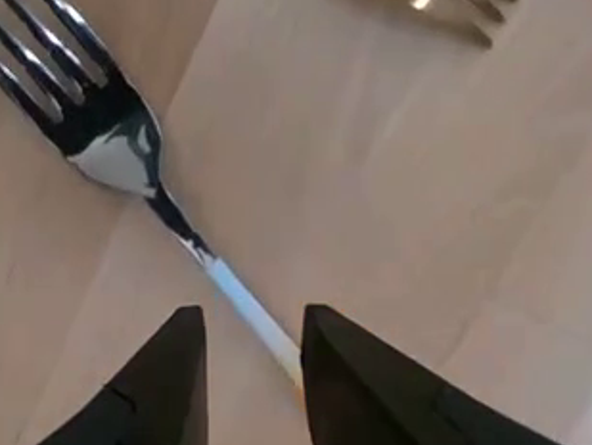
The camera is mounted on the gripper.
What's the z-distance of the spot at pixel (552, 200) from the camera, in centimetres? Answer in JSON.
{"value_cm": 17.0}

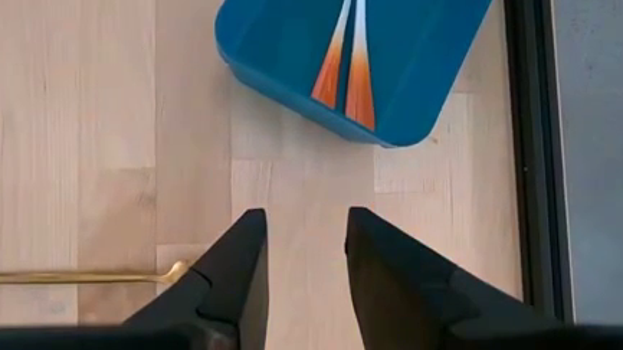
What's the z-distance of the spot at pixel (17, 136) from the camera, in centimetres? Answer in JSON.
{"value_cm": 26.7}

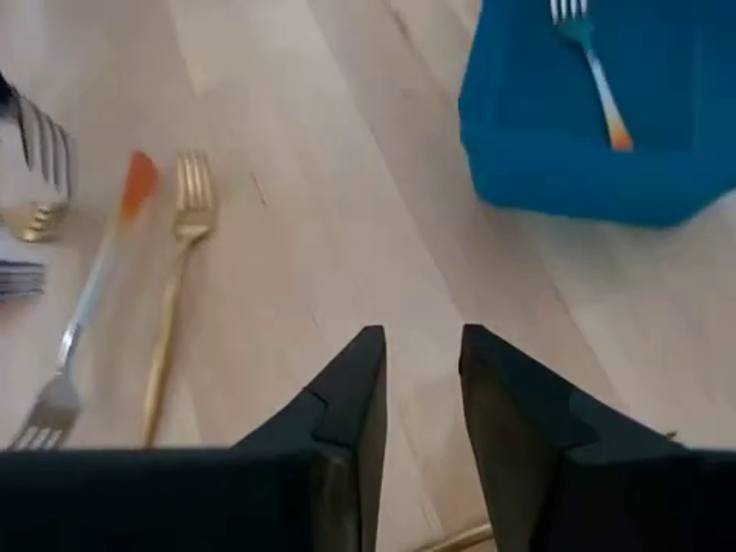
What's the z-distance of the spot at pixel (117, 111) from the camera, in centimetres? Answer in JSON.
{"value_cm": 34.1}

